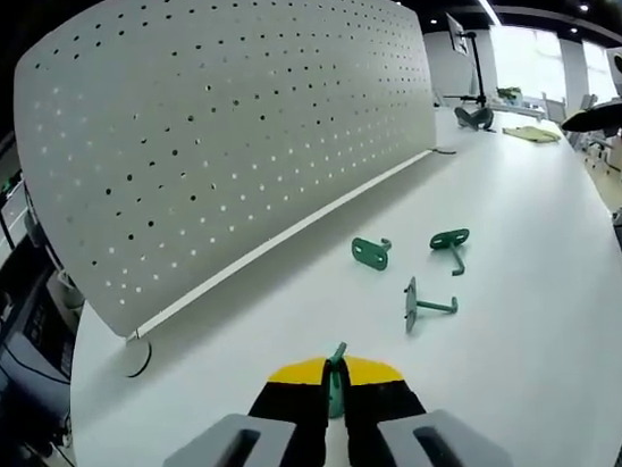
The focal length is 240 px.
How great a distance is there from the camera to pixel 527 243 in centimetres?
18.2

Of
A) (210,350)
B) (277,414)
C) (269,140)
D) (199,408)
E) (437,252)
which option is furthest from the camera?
(269,140)

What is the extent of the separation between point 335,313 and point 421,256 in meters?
0.10

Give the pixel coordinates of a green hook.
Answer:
[335, 378]

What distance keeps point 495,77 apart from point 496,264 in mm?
5855

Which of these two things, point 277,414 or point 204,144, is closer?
point 277,414

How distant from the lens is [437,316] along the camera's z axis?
15.6 centimetres

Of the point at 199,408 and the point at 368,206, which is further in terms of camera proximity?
the point at 368,206

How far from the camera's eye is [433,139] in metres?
0.51

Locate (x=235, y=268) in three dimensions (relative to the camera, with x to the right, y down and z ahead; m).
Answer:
(-0.092, 0.042, 0.279)

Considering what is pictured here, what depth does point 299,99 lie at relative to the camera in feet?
0.87

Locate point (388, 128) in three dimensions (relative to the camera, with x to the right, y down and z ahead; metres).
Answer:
(0.135, -0.189, 0.385)

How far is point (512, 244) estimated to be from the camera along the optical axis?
0.619 ft

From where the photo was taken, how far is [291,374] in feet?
0.28

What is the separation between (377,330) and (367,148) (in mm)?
293

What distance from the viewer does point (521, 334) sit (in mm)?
112

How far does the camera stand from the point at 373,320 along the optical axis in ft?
0.56

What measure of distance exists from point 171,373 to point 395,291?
0.710 ft
